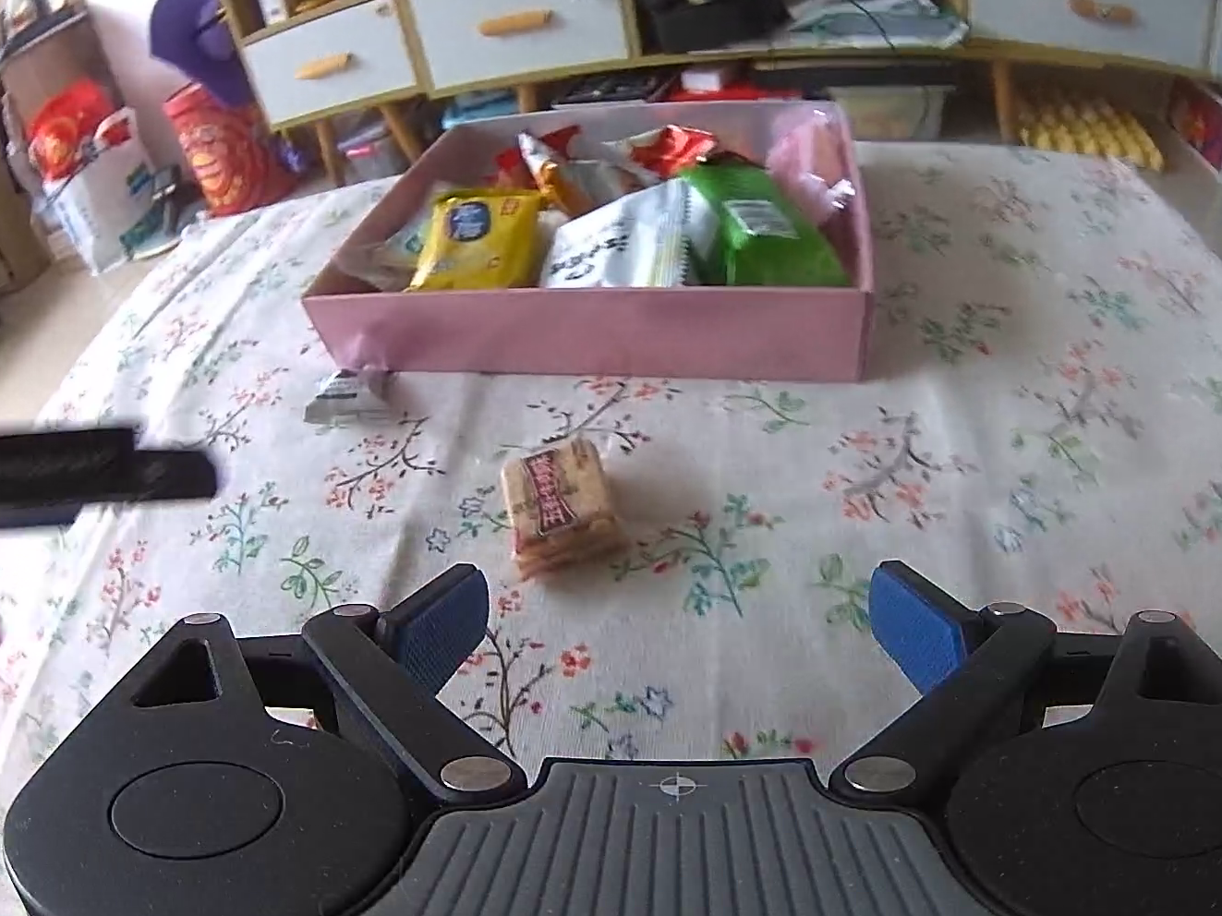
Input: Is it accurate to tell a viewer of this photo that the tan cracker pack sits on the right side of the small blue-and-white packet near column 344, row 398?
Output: yes
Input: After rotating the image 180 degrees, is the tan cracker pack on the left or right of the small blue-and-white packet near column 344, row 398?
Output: left
